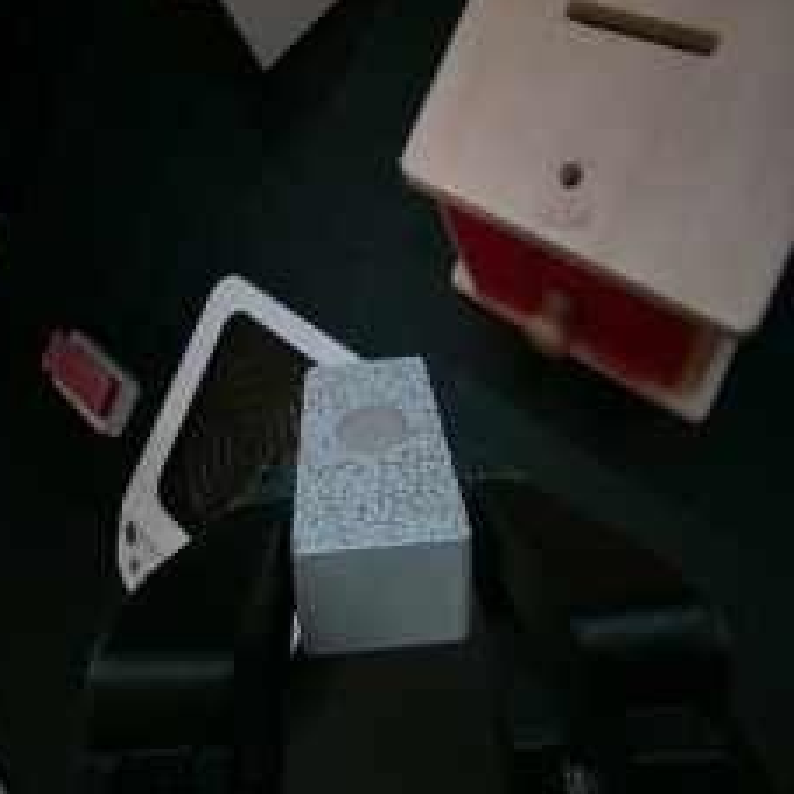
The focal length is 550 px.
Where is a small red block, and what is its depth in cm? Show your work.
Location: (96, 376)
Opposite edges: (68, 385), (93, 361)
Apparent size = √((93 - 68)² + (385 - 361)²) = 35 px
Physical size ≈ 2.8 cm
Distance from the camera = focal length · physical size / apparent size = 550 · 2.8 / 35 = 44.0 cm
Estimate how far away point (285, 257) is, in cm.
40.4
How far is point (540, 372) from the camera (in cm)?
31.0
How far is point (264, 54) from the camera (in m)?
0.435
